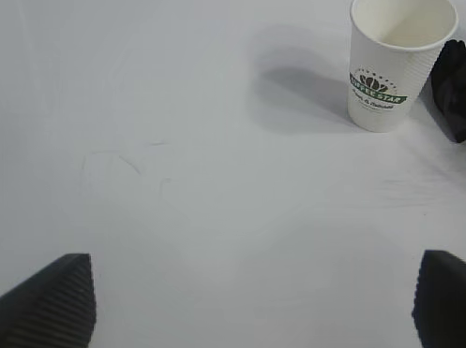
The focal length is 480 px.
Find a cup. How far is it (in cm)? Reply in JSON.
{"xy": [402, 21], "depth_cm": 45.1}
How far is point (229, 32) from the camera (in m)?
0.573
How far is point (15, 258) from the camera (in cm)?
41.2
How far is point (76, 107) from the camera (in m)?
0.510
